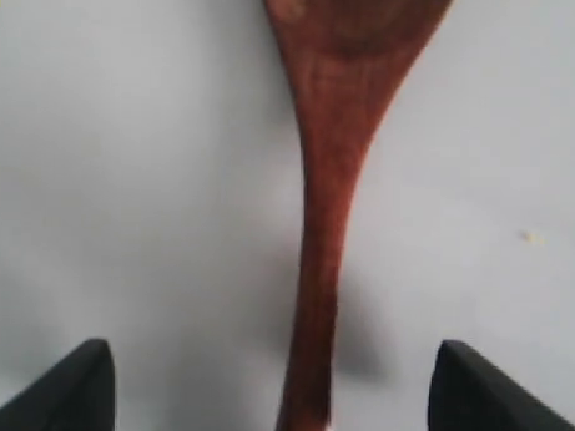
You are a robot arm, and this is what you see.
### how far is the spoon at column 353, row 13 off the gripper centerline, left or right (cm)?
Right: 1.5 centimetres.

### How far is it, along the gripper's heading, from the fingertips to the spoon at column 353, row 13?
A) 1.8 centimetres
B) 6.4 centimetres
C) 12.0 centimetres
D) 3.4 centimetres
A) 1.8 centimetres

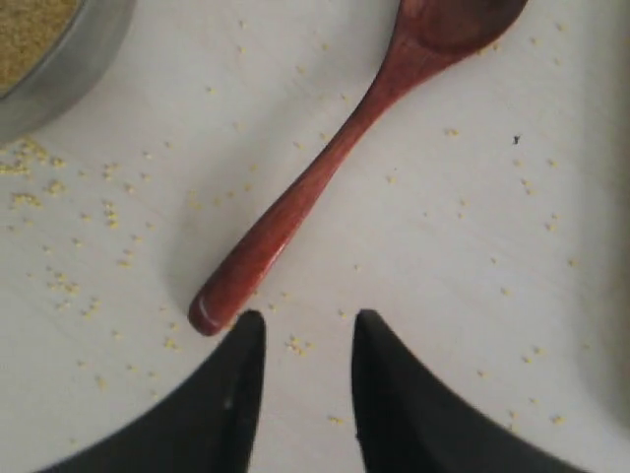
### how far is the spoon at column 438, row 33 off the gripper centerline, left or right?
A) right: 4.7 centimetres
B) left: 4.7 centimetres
A) right: 4.7 centimetres

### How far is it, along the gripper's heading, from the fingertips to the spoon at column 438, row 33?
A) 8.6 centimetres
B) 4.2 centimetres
A) 8.6 centimetres

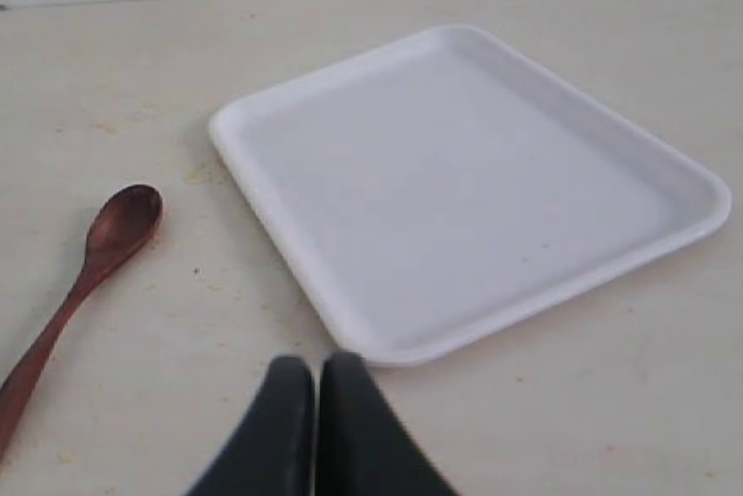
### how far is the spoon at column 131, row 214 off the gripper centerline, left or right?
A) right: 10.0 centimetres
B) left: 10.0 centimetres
B) left: 10.0 centimetres

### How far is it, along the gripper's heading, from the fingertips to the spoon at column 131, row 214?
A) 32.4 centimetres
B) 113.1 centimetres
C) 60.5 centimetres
A) 32.4 centimetres

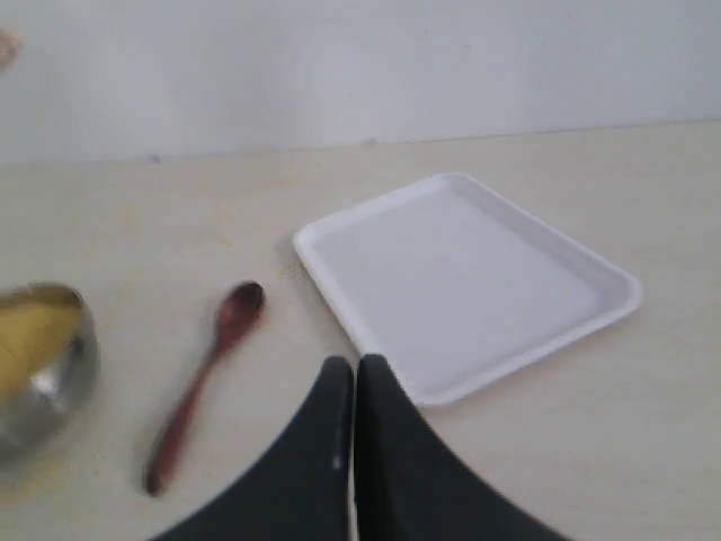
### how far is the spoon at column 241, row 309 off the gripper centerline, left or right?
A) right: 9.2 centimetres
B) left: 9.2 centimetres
B) left: 9.2 centimetres

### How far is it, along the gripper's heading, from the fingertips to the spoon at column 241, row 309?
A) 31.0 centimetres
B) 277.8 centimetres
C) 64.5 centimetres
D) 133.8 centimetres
A) 31.0 centimetres

